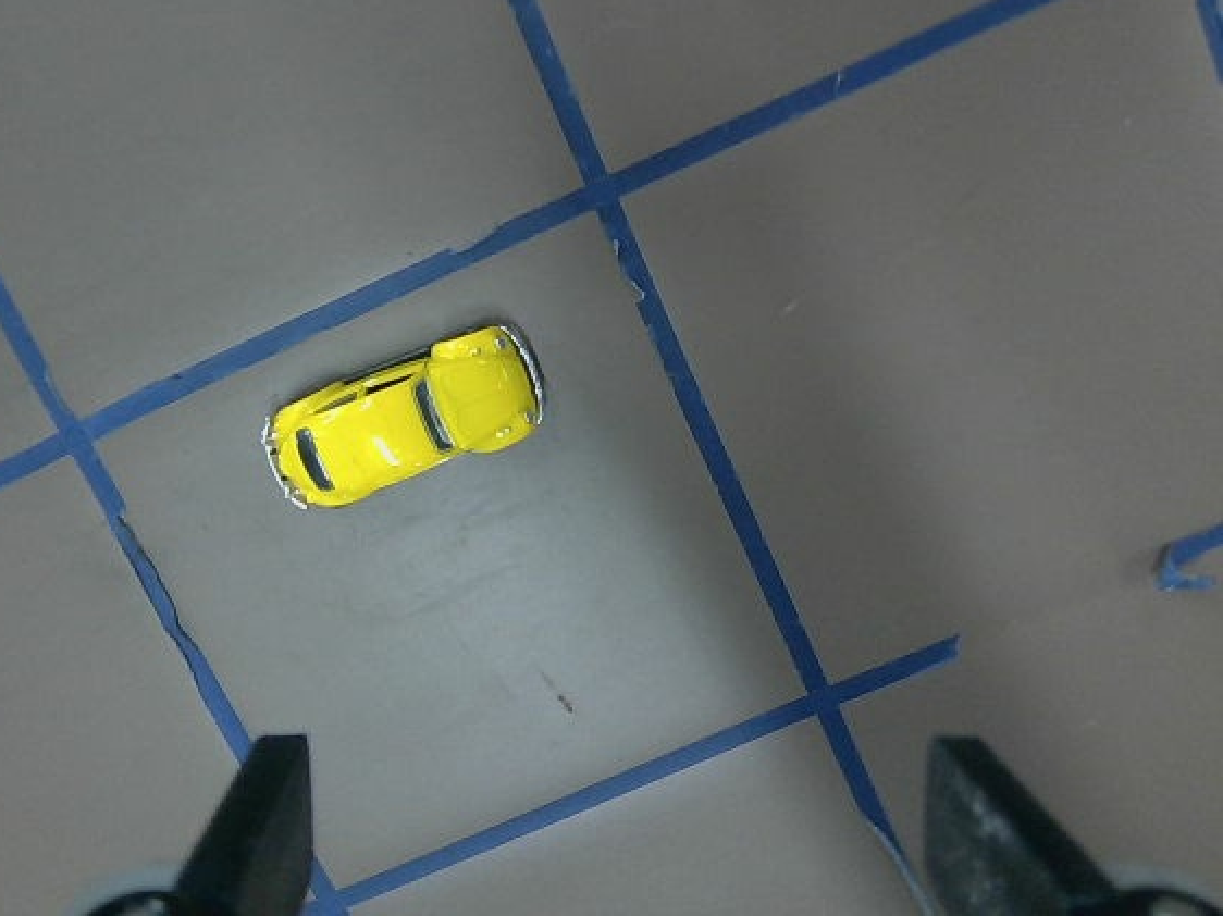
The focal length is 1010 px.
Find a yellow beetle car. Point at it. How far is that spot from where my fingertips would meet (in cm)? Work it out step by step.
Where the fingertips would meet: pixel (610, 759), depth ≈ 16.0 cm
Yellow beetle car: pixel (368, 431), depth ≈ 38.2 cm
Forward = object depth − fingertip depth = 38.2 − 16.0 = 22.2 cm
Right of the fingertips ≈ -7.4 cm
Down from the fingertips ≈ -4.5 cm
Straight-line distance = √(forward² + right² + down²) = √(22.2² + (-7.4)² + (-4.5)²) = 23.8 cm
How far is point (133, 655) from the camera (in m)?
0.441
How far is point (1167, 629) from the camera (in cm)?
43.3
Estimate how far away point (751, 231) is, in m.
0.405
